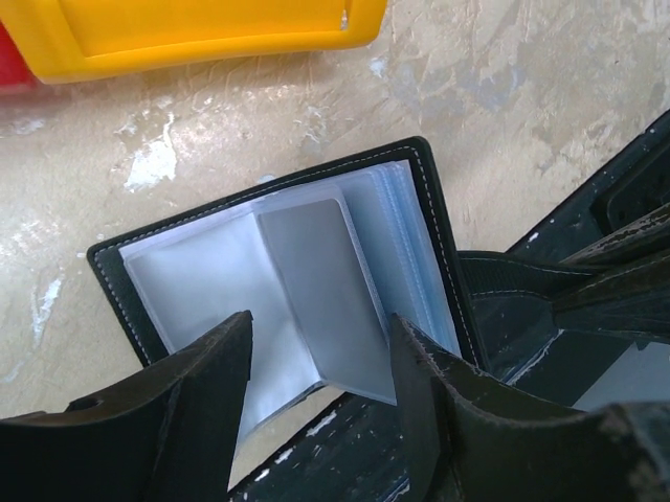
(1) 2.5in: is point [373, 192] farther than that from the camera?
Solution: Yes.
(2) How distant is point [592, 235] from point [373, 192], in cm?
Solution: 18.5
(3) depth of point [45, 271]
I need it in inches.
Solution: 6.2
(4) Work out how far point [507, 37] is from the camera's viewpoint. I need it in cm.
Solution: 21.6
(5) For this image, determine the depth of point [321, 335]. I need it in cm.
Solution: 18.1
